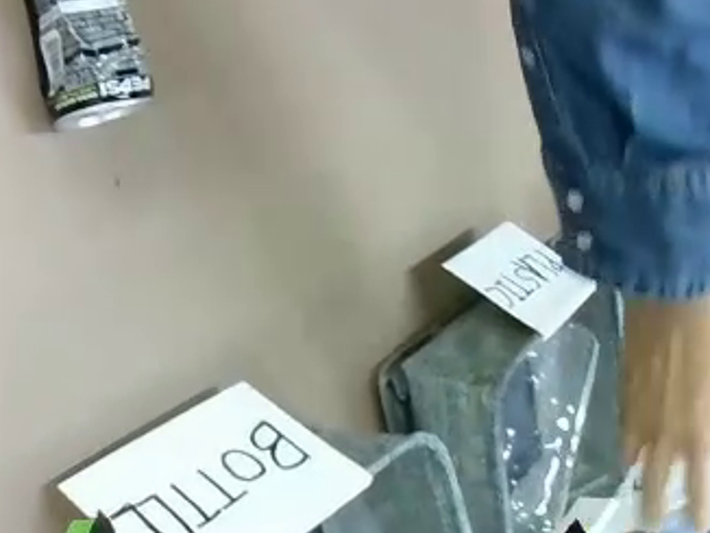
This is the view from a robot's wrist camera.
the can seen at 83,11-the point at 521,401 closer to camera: the can seen at 83,11
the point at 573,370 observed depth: 76.6 centimetres
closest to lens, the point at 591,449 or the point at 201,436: the point at 201,436
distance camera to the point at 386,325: 58.9 centimetres
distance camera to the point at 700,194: 35.5 centimetres
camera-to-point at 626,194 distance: 36.9 centimetres
